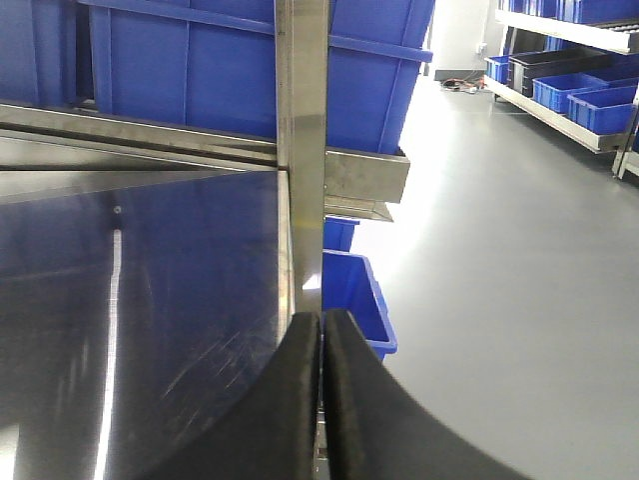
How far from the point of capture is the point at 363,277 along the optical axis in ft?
4.097

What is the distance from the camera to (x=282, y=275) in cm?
42.9

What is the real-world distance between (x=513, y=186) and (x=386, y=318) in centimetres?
182.0

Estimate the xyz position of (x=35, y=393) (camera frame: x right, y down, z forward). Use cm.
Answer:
(-17.3, 10.3, 30.3)

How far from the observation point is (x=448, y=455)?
6.3cm

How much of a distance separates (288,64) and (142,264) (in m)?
0.306

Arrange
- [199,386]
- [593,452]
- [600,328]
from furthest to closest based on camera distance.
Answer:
[600,328] > [593,452] > [199,386]

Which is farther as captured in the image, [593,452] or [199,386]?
[593,452]

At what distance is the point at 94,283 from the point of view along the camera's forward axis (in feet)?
1.352

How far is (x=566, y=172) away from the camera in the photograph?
111.85 inches

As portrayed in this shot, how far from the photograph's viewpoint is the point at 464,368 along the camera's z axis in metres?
1.443

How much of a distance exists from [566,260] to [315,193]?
166.1 cm

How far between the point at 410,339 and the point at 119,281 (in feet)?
4.142

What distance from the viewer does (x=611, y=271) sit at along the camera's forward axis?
1924mm

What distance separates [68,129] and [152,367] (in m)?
0.469

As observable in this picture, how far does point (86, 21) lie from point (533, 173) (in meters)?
2.628

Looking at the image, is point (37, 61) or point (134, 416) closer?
point (134, 416)

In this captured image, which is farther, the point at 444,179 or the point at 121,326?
the point at 444,179

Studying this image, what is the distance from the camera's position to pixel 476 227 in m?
2.233

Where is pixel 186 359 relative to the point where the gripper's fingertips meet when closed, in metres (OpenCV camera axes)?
(-0.090, 0.061, 0.215)

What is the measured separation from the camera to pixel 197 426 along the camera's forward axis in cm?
28.6

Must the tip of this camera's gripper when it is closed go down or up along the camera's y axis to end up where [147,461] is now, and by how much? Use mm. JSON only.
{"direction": "down", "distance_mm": 96}

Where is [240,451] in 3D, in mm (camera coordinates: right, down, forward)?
(-10, 29, 63)

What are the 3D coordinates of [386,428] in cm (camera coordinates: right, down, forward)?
(1.0, 2.9, 7.0)

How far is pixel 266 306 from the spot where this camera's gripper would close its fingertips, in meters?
0.275

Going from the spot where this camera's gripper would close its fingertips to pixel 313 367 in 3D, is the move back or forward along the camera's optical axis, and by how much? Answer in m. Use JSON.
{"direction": "back", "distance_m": 0.029}

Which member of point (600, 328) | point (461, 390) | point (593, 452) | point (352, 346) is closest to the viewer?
point (352, 346)
